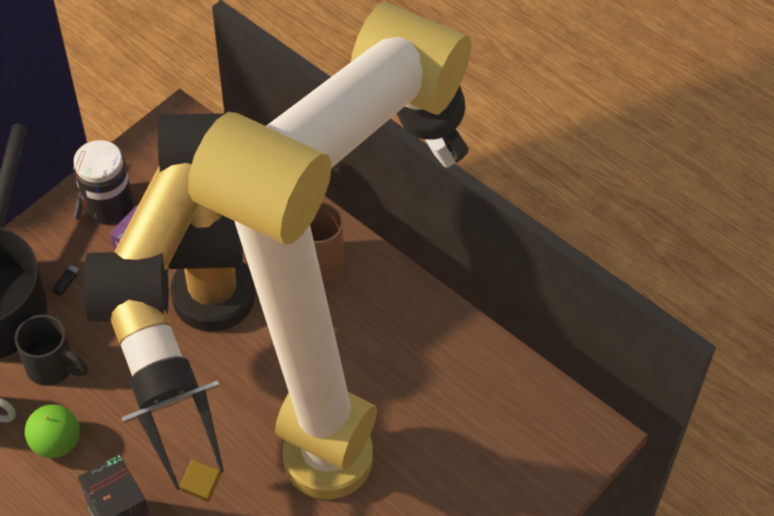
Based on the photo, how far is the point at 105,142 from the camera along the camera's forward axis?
90.10 inches

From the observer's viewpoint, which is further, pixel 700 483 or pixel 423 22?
pixel 700 483

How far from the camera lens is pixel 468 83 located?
12.180ft

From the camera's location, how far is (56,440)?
2085 millimetres

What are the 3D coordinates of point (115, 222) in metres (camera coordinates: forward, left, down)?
(2.345, 0.407, -0.054)

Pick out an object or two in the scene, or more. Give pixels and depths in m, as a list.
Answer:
- mug (47, 351): 2.221 m
- jar (103, 181): 2.264 m

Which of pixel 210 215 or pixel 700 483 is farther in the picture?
pixel 700 483

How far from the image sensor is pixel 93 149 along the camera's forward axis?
228.1 cm

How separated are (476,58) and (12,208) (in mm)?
1302

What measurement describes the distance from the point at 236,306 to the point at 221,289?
0.136 ft

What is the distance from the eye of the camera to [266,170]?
1.42 m

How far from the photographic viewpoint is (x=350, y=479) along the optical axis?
208.1cm

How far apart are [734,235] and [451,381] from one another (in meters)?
1.46

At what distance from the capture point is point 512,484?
2118 millimetres

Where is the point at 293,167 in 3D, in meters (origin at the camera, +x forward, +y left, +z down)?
(1.415, 0.084, -0.082)

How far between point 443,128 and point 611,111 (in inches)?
75.29

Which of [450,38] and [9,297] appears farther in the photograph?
[9,297]

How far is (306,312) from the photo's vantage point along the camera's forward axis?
5.461 feet
